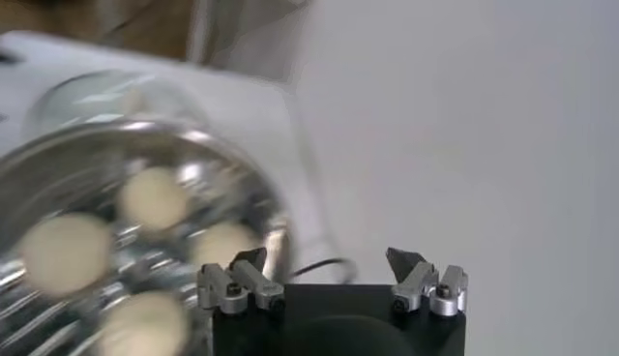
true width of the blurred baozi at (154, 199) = 0.065 m.
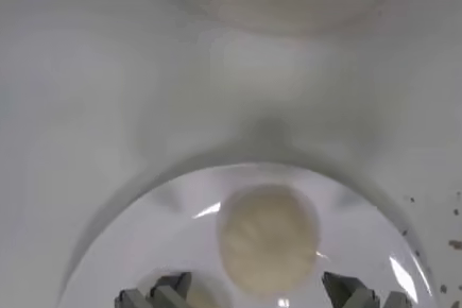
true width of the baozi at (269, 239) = 0.085 m.
